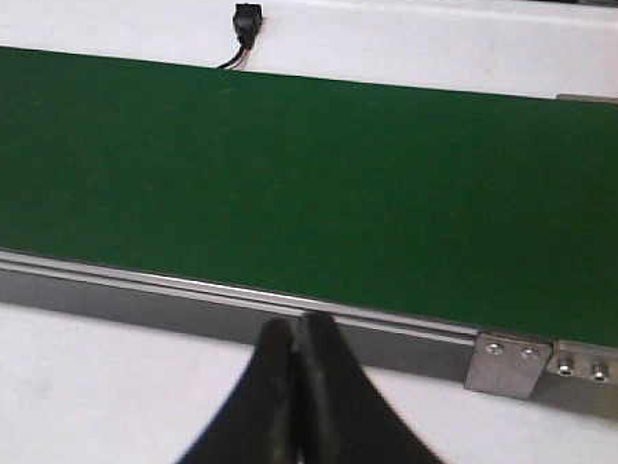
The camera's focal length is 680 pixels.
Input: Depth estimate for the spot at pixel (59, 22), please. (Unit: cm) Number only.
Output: 56.2
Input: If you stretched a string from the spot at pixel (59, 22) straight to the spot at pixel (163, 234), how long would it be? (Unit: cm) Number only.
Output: 30.3
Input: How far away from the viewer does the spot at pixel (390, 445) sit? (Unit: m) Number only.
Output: 0.076
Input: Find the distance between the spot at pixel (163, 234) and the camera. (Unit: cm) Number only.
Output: 35.8
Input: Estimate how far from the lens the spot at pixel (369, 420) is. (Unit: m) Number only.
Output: 0.081
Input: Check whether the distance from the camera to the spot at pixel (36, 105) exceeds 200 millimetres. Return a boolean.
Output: true
